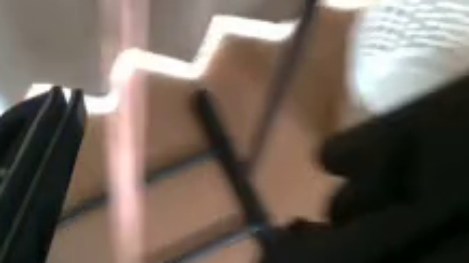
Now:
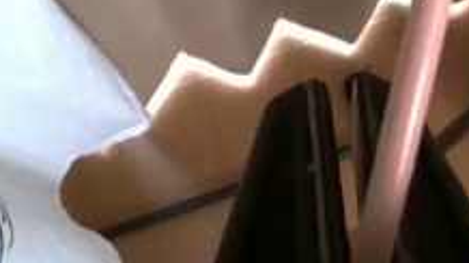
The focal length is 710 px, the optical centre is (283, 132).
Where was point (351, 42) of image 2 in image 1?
[189, 62]
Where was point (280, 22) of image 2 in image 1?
[128, 51]
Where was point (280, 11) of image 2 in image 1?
[129, 36]
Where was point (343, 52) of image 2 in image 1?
[188, 77]
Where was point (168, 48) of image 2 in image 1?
[26, 76]
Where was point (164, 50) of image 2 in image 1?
[22, 77]
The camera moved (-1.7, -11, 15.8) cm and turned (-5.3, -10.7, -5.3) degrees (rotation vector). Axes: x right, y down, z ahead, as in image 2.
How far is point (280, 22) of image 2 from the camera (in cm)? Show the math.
In image 1: (128, 51)
Lens distortion: small
With the camera's turn undone = (128, 51) rotated by (5.3, 10.7, 5.3) degrees = (273, -22)
Disparity in y = -22 - 22 = -44 px
Pixels from centre = -22 - 132 = -154 px
Depth = (focal length * move down - pixels from centre * move ahead) / disparity = (710 * (-11) - (-154) * 15.8) / (-44) = (-7810 - (-2433.2)) / (-44) = -5376.8 / (-44) = 122.2 cm
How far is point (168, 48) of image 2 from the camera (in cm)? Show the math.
In image 1: (26, 76)
Lens distortion: small
With the camera's turn undone = (26, 76) rotated by (5.3, 10.7, 5.3) degrees = (175, -3)
Disparity in y = -3 - 48 = -51 px
Pixels from centre = -3 - 132 = -135 px
Depth = (focal length * move down - pixels from centre * move ahead) / disparity = (710 * (-11) - (-135) * 15.8) / (-51) = (-7810 - (-2133)) / (-51) = -5677 / (-51) = 111.3 cm
